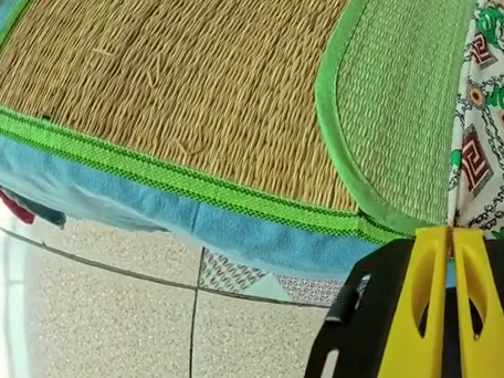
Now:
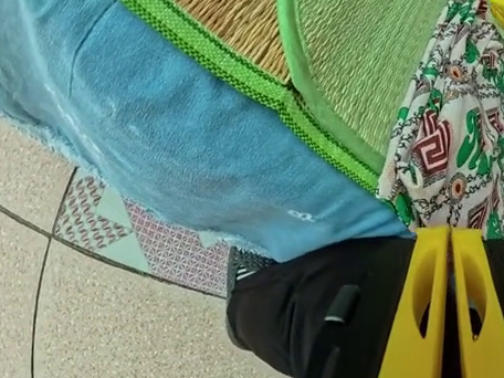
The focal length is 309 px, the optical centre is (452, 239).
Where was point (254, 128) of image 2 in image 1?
[346, 244]
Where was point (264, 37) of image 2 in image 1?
[328, 181]
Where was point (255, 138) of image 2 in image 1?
[348, 250]
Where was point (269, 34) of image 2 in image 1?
[330, 177]
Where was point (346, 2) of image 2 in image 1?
[386, 107]
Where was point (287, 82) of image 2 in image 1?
[357, 211]
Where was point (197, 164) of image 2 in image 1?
[311, 269]
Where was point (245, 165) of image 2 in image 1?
[347, 265]
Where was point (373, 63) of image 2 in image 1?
[427, 151]
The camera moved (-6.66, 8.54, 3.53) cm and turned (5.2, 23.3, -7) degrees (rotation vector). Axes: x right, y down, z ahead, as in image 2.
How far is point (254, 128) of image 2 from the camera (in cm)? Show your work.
Same point in image 1: (346, 244)
Lens distortion: too large to triangulate
Depth by eye ≈ 18.1 cm
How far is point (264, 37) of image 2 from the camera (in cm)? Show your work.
Same point in image 1: (328, 181)
Lens distortion: too large to triangulate
Depth by eye ≈ 15.5 cm
